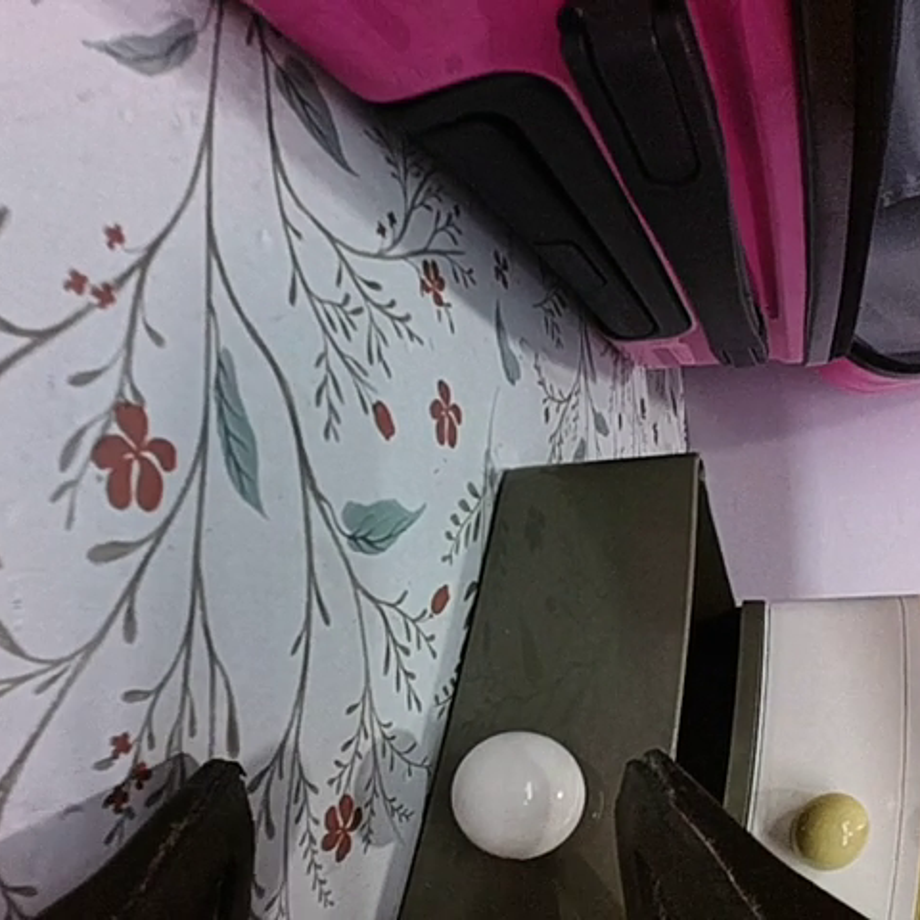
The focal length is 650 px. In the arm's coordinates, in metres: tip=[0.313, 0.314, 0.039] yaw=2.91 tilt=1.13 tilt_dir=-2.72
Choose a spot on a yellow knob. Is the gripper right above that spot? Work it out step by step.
Yellow knob: at (834, 825)
Where the gripper would land: (281, 755)
Offset right in the picture ≈ 0.139 m
Offset up in the picture ≈ -0.064 m
Picture right, in the arm's axes = (cos(yaw), sin(yaw)) = (cos(2.91), sin(2.91)) = (-0.973, 0.230)
Picture up, in the arm's axes = (-sin(yaw), cos(yaw)) = (-0.230, -0.973)
Move = offset right × picture right + offset up × picture up = 0.139 × (-0.973, 0.230) + (-0.064) × (-0.230, -0.973) = (-0.121, 0.094) m
Goal = tip + move = (0.313, 0.314) + (-0.121, 0.094) = (0.192, 0.408) m
Distance to move = √((-0.121)² + 0.094²) = 0.153 m
Lined up (within 0.02 m)? 0.153 ≥ 0.02, so no
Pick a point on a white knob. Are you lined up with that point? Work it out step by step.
White knob: at (520, 784)
Where the gripper would land: (281, 755)
Offset right in the picture ≈ 0.037 m
Offset up in the picture ≈ -0.012 m
Picture right, in the arm's axes = (cos(yaw), sin(yaw)) = (cos(2.91), sin(2.91)) = (-0.973, 0.230)
Picture up, in the arm's axes = (-sin(yaw), cos(yaw)) = (-0.230, -0.973)
Move = offset right × picture right + offset up × picture up = 0.037 × (-0.973, 0.230) + (-0.012) × (-0.230, -0.973) = (-0.033, 0.020) m
Goal = tip + move = (0.313, 0.314) + (-0.033, 0.020) = (0.280, 0.334) m
Distance to move = √((-0.033)² + 0.020²) = 0.039 m
Lined up (within 0.02 m)? 0.039 ≥ 0.02, so no
